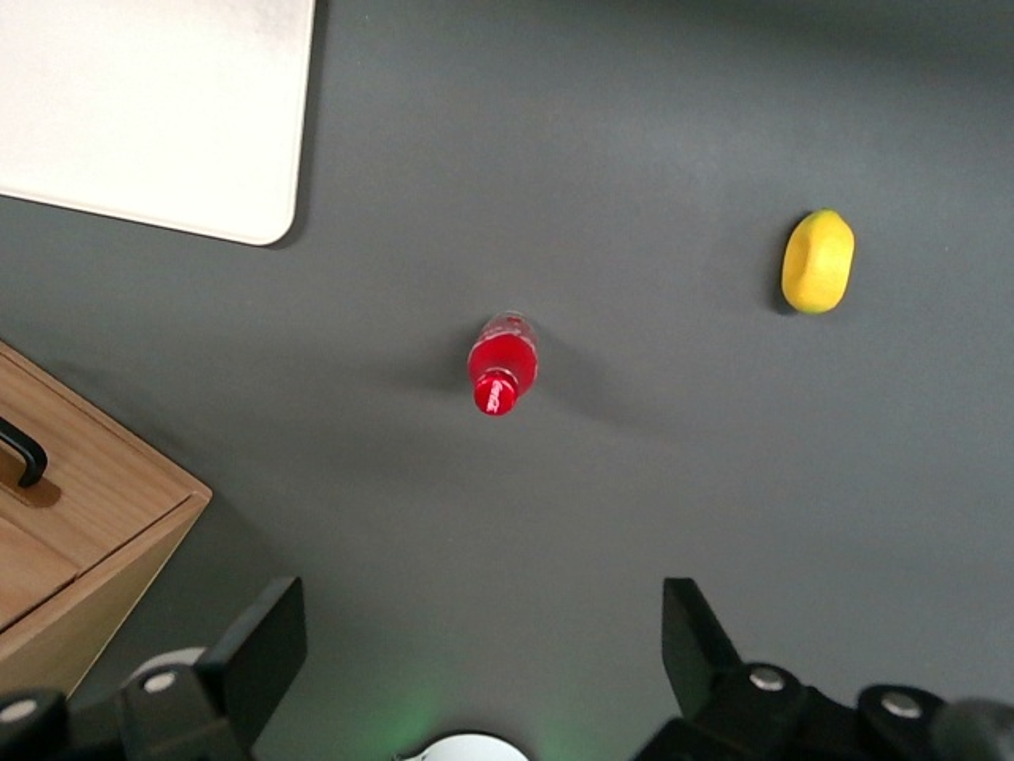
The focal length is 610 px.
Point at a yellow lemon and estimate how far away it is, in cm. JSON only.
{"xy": [821, 241], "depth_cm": 49.7}
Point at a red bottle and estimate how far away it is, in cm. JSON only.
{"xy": [504, 352], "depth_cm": 43.8}
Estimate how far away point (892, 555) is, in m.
0.622
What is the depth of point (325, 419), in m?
0.603
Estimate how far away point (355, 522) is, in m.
0.632
